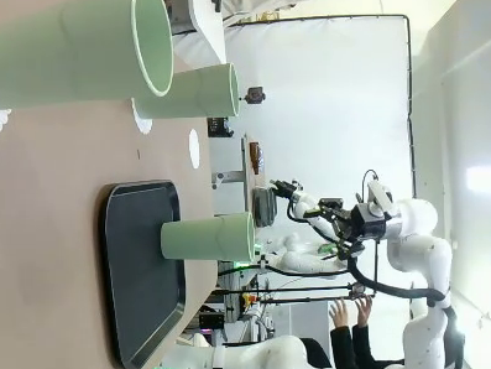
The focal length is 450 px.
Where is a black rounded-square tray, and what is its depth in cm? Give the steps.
Pixel: (144, 284)
Edge pixels: (137, 183), (150, 355)
Apparent size = √((150 − 137)² + (355 − 183)²) = 172 px
Actual size ≈ 26.5 cm
Depth = focal length × actual size ÷ apparent size = 450 × 26.5 ÷ 172 = 69.3 cm
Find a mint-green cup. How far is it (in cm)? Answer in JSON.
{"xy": [103, 43], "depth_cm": 25.5}
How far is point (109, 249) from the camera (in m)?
0.575
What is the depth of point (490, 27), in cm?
251.9
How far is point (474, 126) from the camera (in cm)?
306.6
